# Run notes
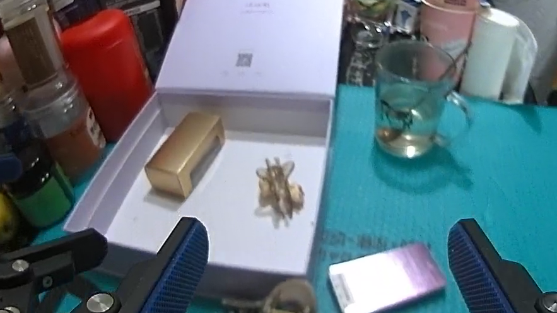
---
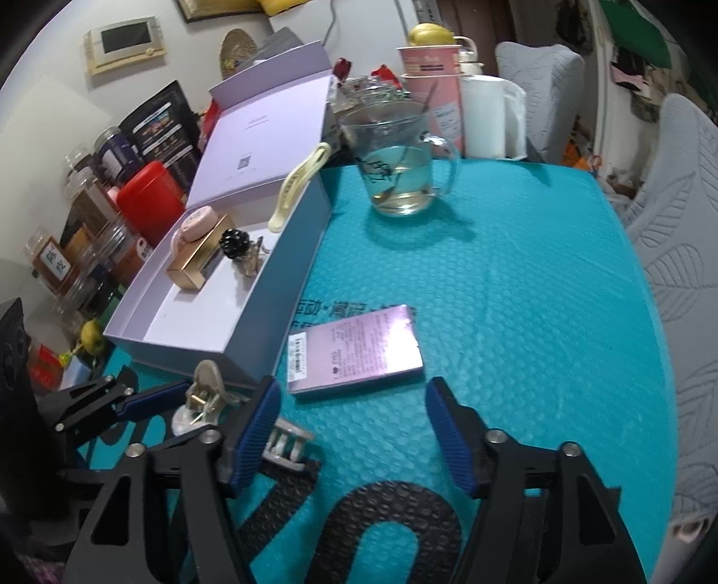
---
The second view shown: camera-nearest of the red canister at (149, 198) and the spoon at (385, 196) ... the spoon
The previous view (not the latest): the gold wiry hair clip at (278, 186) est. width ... 4.4 cm
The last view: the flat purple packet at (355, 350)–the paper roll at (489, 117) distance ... 32.8 cm
